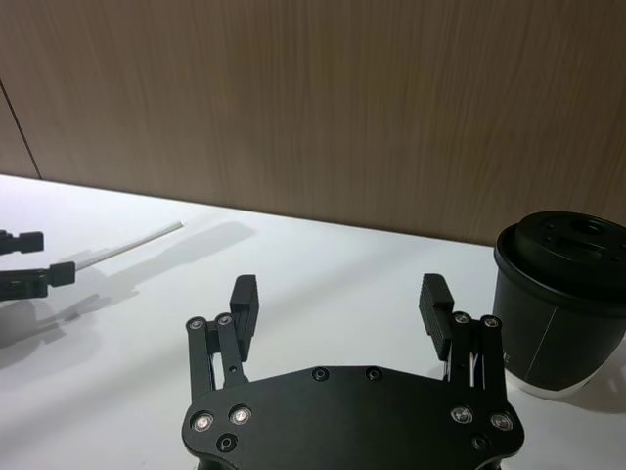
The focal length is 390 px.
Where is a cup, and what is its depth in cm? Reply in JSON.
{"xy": [566, 295], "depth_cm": 19.9}
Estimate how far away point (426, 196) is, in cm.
40.6
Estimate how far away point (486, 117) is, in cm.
34.9
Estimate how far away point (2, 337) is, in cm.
31.7
